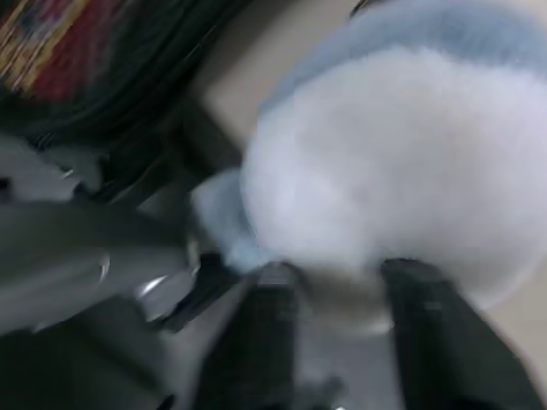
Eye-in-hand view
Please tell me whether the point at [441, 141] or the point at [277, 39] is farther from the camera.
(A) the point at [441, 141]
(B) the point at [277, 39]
(B)
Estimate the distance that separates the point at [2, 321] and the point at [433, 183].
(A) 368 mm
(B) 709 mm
(A)
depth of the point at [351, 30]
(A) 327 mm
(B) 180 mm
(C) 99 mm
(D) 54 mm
(C)
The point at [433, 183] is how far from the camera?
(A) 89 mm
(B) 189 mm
(A)
